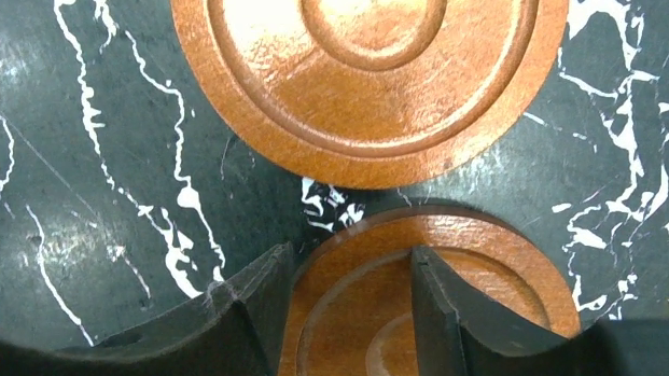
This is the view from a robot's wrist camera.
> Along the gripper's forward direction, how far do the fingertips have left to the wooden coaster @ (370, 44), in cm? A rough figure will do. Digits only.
4
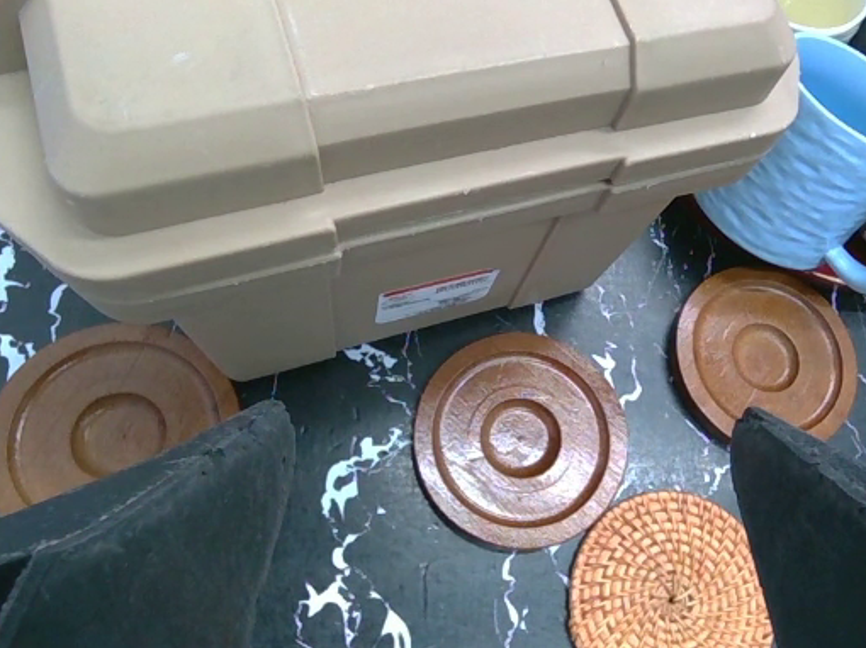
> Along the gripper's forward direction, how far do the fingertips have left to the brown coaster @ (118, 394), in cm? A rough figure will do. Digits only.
11
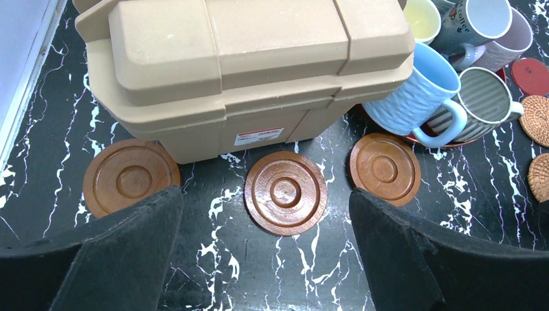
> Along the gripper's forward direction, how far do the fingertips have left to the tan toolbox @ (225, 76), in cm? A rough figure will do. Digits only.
7
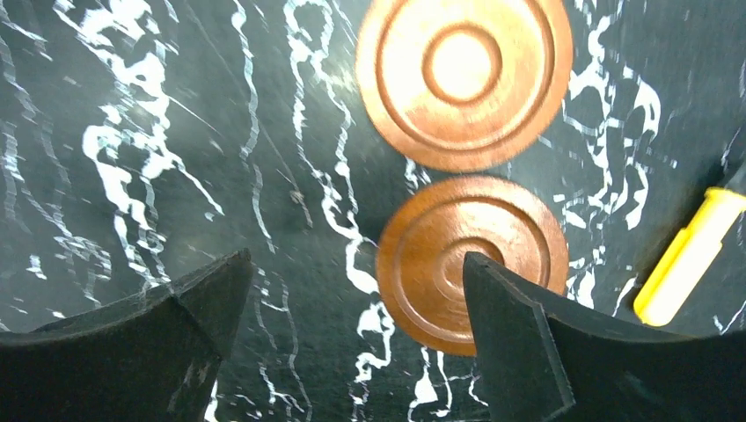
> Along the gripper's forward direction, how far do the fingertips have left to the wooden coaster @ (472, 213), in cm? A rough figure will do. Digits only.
6
